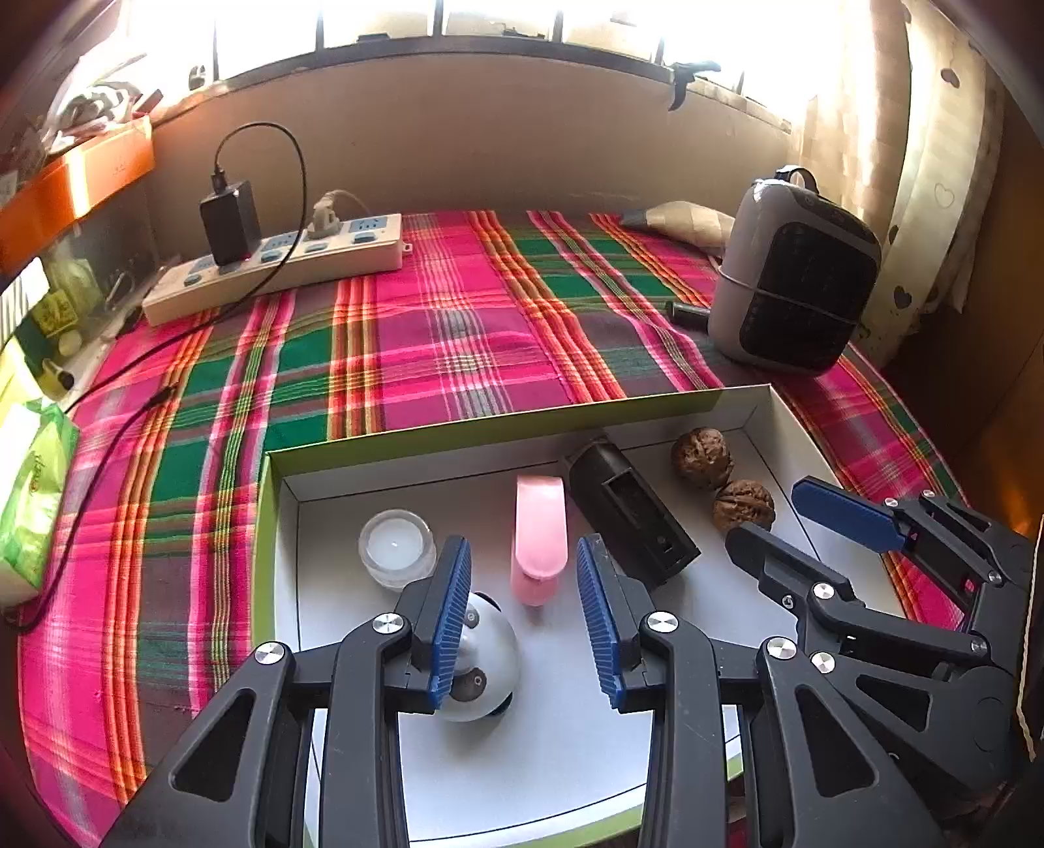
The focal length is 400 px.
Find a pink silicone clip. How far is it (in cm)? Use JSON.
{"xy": [541, 546], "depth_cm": 13.1}
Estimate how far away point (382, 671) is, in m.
0.07
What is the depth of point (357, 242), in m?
0.27
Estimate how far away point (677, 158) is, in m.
0.42
